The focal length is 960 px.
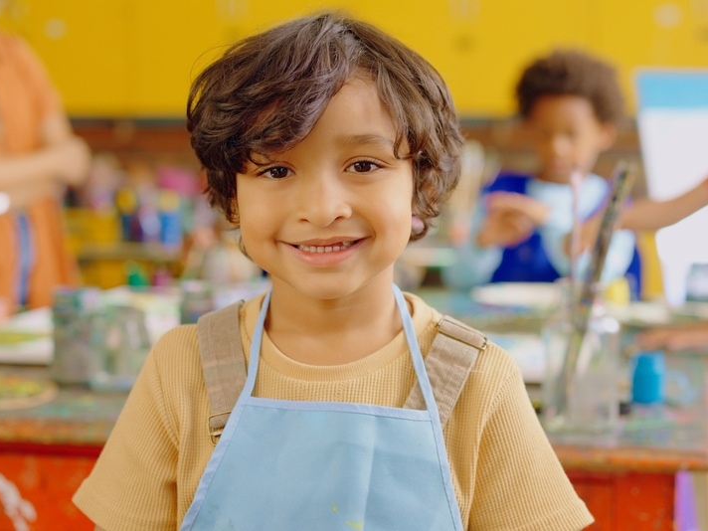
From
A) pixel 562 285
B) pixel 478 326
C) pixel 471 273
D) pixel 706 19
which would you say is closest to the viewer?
pixel 562 285

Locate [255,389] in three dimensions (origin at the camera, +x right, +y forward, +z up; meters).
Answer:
(-0.10, 0.94, -0.12)

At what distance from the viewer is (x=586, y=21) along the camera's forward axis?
189 inches

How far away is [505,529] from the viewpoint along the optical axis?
2.98 ft

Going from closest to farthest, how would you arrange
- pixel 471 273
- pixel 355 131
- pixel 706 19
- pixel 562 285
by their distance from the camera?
pixel 355 131, pixel 562 285, pixel 471 273, pixel 706 19

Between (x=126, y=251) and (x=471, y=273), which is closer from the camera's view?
(x=471, y=273)

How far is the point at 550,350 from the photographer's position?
1354 mm

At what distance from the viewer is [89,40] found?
5552 millimetres

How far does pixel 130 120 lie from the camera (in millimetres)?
5580

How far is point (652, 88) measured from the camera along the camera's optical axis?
187 inches

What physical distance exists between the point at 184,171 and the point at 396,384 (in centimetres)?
465

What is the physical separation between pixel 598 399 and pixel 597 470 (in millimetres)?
117

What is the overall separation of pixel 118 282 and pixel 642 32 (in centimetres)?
294

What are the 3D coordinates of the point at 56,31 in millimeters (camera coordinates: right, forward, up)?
(-1724, 5606, 1356)

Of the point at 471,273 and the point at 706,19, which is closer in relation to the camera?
the point at 471,273

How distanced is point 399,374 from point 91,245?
423 cm

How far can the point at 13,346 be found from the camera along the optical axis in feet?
5.64

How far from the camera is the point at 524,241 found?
2.77 m

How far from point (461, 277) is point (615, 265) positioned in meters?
0.45

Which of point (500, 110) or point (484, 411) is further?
point (500, 110)

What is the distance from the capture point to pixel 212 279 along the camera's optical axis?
2.34 meters

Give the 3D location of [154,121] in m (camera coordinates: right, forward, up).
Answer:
(-1.14, 5.55, 0.82)

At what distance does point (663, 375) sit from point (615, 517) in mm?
311
